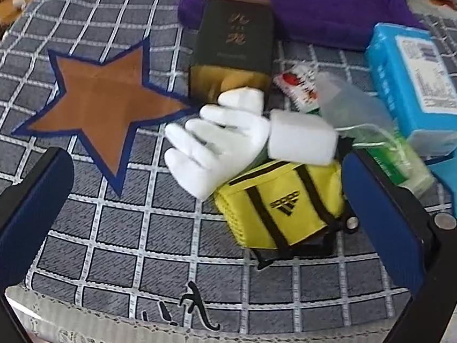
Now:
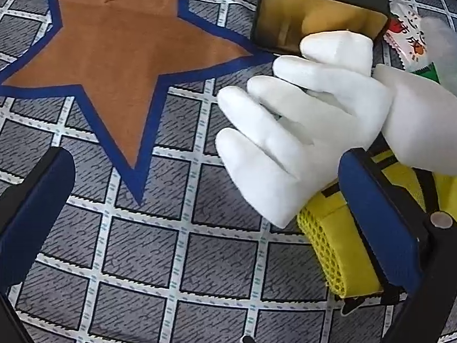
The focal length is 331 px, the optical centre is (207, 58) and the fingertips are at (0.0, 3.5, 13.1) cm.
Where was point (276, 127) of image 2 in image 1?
[198, 145]
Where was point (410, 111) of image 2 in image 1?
[281, 132]
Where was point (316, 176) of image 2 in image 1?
[224, 173]
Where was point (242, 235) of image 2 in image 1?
[183, 215]
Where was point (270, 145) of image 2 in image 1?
[194, 155]
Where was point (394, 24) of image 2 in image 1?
[293, 80]
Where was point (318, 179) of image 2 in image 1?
[225, 174]
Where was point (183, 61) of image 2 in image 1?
[146, 113]
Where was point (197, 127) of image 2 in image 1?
[154, 151]
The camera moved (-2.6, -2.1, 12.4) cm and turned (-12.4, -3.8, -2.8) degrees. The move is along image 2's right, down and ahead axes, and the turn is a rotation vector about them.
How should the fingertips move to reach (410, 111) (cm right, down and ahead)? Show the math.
Same point in image 1: (281, 132)
Lens distortion: too large to triangulate
Depth ≈ 13.3 cm
Right of the camera ≈ 9.5 cm
Down from the camera ≈ 2.5 cm
From the fingertips = (right, down, depth) - fingertips = (9.5, 2.5, 13.3) - (0.0, 3.5, 13.1) = (9.5, -1.0, 0.2) cm
Between the fingers? no
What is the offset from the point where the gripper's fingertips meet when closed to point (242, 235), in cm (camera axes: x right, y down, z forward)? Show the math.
Same point in image 1: (183, 215)
Lens distortion: significant, but it mostly cancels in the depth
With the camera's turn undone = (183, 215) rotated by (12.4, 3.8, 2.8) degrees = (201, 133)
Shift in y = 133 - 235 = -102 px
Pixels from centre = 133 - 58 = 75 px
Depth = (focal length · move down - pixels from centre · move ahead) / shift = (331 · (-2.1) - 75 · 12.4) / (-102) = (-695.1 - 930) / (-102) = -1625.1 / (-102) = 15.9 cm
Right of the camera ≈ 1.9 cm
Down from the camera ≈ 9.6 cm
From the fingertips = (right, down, depth) - fingertips = (1.9, 9.6, 15.9) - (0.0, 3.5, 13.1) = (1.9, 6.1, 2.8) cm
Between the fingers? no
